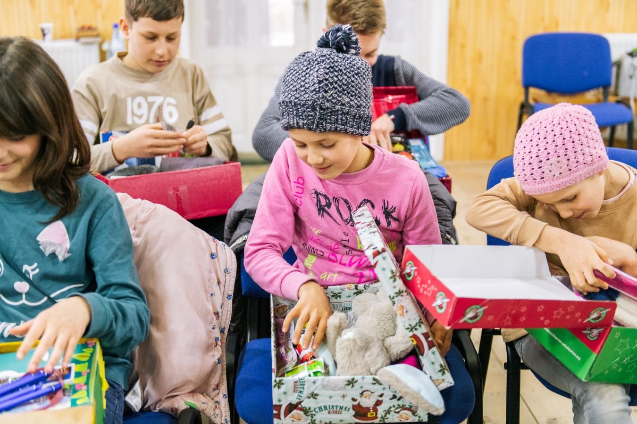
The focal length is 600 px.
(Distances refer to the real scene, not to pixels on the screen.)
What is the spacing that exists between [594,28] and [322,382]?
4.05 m

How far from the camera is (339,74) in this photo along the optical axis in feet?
3.61

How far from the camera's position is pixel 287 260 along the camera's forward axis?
148cm

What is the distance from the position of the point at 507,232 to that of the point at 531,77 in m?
2.91

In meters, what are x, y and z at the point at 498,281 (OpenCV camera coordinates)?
(0.35, 0.14, 1.17)

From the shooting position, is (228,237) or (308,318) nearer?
(308,318)

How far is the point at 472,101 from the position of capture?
422cm

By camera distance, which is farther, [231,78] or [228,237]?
[231,78]

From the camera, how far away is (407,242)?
130cm

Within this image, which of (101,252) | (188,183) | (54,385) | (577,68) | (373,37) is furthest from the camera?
(577,68)

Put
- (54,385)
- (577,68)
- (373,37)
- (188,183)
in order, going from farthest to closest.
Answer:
(577,68), (373,37), (188,183), (54,385)

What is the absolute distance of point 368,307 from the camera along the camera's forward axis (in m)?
1.09

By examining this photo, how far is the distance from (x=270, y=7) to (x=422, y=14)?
104 cm

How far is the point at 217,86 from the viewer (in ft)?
13.6

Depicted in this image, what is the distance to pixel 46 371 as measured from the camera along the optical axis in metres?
0.82

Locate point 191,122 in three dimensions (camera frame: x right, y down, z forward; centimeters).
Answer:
(-42, -29, 195)

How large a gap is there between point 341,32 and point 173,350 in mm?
678

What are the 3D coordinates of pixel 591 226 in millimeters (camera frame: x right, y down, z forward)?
(582, 31, 1269)

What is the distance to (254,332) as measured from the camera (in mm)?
1323

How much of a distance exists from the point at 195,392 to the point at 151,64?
122 centimetres

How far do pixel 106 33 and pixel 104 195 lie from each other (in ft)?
10.7

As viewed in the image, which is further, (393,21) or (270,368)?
(393,21)

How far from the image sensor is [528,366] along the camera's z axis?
1.25 m
